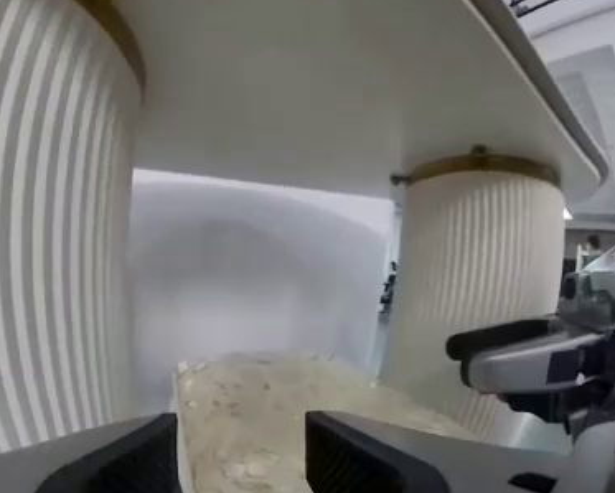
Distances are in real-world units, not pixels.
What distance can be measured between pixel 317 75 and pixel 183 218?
42.0cm

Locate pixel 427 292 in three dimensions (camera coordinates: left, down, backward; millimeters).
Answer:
(-180, 62, -367)

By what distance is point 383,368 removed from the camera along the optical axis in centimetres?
40.9

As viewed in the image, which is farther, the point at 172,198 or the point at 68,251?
the point at 172,198

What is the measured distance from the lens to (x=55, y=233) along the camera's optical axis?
0.100 metres

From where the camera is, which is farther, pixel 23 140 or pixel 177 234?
pixel 177 234

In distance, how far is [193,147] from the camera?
36.4 centimetres

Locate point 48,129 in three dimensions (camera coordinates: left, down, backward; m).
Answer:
(0.139, -0.078, -0.091)

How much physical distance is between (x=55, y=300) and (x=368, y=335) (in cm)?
84.8

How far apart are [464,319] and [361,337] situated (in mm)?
508

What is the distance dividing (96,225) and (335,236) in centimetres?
62.9

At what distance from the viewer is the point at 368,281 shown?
796mm

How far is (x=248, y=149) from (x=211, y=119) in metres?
0.100

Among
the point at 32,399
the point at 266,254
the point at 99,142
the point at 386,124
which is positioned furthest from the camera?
the point at 266,254

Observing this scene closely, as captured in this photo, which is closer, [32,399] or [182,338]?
[32,399]

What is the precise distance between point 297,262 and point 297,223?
0.339 feet

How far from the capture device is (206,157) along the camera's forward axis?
404 mm

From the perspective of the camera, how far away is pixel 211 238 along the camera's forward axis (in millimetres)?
551

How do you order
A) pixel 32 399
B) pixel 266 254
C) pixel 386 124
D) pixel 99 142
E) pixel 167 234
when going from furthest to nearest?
1. pixel 266 254
2. pixel 167 234
3. pixel 386 124
4. pixel 99 142
5. pixel 32 399

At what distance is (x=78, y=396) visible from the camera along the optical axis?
0.102 metres

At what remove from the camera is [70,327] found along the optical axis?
0.105 metres

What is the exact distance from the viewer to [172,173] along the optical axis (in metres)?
0.503

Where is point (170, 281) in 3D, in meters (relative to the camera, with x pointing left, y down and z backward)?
(0.308, 0.073, -0.503)
